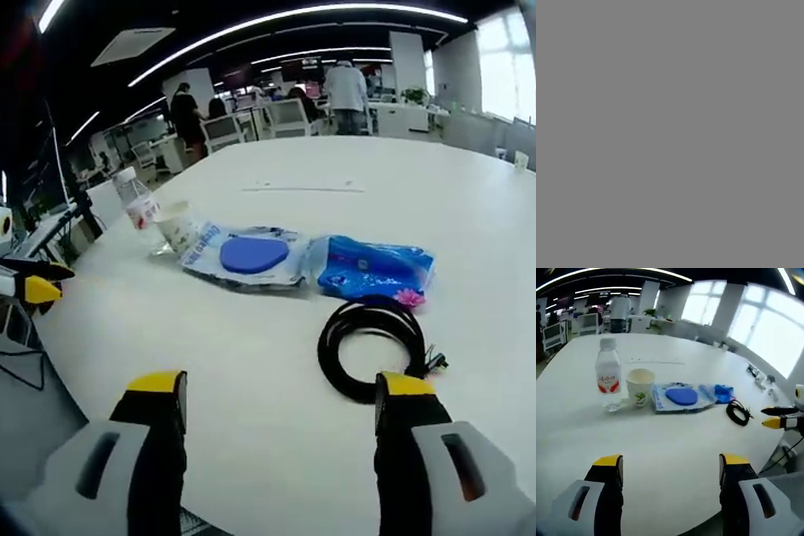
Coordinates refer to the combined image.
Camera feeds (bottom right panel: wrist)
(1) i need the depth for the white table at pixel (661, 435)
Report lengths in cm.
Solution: 25.9 cm
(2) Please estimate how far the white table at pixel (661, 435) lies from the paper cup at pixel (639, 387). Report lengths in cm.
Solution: 11.8 cm
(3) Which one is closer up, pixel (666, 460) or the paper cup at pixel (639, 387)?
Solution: pixel (666, 460)
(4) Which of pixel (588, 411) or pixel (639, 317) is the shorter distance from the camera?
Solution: pixel (588, 411)
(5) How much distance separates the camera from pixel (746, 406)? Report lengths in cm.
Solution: 45.6 cm
